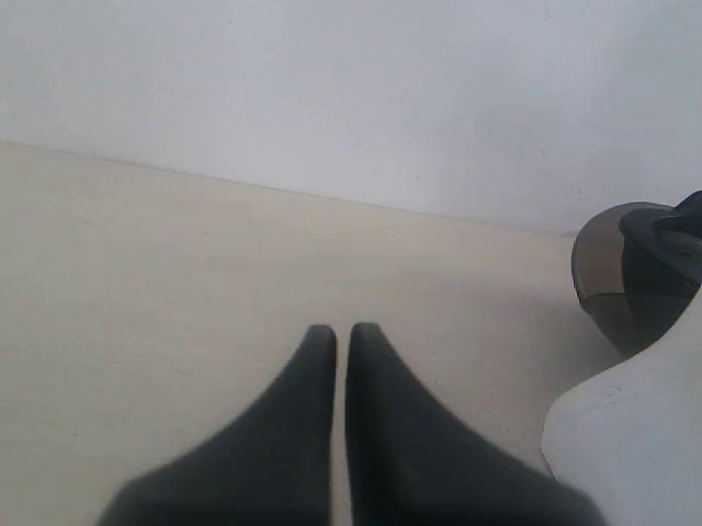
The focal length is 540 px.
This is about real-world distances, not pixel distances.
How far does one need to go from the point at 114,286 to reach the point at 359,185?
340 millimetres

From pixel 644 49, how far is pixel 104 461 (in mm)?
673

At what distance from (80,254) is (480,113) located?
0.470 meters

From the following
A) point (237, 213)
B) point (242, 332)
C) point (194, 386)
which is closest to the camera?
point (194, 386)

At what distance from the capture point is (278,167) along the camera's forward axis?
0.692 metres

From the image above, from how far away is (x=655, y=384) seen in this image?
32.8cm

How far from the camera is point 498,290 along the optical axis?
0.586 m

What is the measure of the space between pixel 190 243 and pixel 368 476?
502 millimetres

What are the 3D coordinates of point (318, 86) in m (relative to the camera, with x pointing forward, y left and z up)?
(0.640, 0.036, 0.181)

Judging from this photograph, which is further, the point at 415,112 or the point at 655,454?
the point at 415,112

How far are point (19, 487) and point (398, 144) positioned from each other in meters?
0.518

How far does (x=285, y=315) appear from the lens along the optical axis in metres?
0.477

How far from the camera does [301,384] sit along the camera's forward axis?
86 millimetres

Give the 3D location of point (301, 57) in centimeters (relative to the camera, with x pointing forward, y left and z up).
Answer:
(62.3, 5.5, 20.9)

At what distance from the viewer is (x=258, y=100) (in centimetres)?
64.8

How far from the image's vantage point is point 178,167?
2.264 ft

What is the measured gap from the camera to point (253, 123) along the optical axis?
66.2 centimetres

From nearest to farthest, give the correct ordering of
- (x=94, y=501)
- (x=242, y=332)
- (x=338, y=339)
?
(x=338, y=339)
(x=94, y=501)
(x=242, y=332)

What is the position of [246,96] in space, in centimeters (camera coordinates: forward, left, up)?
(64.5, 12.2, 16.9)

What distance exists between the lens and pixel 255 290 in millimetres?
499

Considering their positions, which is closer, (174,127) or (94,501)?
(94,501)

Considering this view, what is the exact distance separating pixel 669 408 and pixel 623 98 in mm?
460
